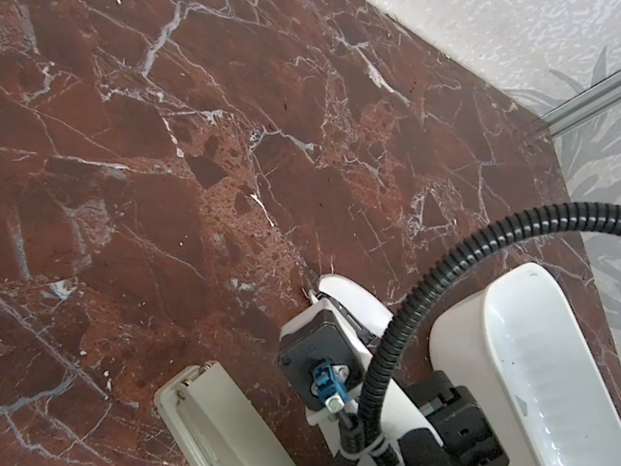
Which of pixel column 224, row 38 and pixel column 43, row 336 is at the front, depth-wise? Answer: Pixel column 43, row 336 is the nearer one.
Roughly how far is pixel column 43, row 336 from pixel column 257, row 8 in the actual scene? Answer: They're about 32.7 centimeters apart.
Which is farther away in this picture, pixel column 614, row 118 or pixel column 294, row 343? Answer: Pixel column 614, row 118, it's more distant.
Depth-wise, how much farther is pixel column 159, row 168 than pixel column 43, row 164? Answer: Close to 4.8 centimeters.
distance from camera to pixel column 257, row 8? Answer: I'd estimate 43.9 centimeters.
